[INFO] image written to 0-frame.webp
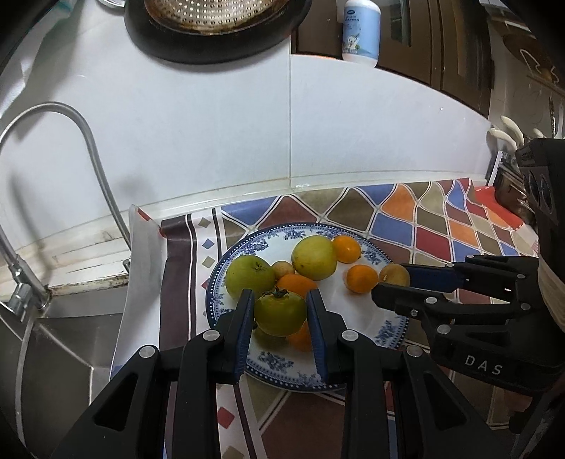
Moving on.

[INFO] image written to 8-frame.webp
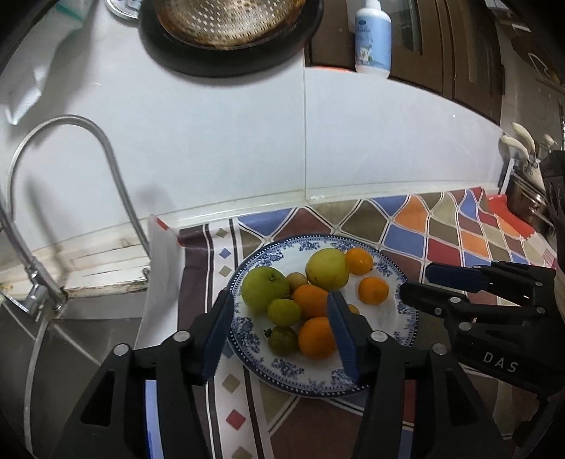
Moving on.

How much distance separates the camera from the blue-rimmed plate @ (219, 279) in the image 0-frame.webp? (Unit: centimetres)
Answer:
22.6cm
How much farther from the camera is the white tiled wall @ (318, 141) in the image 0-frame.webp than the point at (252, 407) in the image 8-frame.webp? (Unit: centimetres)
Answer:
14.7cm
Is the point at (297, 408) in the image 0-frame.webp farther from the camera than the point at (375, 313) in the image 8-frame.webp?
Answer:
No
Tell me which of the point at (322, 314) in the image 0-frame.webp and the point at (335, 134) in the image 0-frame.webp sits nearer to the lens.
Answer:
The point at (322, 314) in the image 0-frame.webp
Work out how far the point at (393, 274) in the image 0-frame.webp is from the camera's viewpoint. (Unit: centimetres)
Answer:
13.9cm
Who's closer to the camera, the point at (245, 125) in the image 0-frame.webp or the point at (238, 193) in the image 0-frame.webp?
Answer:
The point at (245, 125) in the image 0-frame.webp
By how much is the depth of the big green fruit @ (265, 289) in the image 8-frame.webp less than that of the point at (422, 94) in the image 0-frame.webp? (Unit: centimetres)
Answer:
6.2cm
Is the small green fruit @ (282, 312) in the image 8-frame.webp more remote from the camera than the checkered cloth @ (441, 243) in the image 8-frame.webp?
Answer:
No
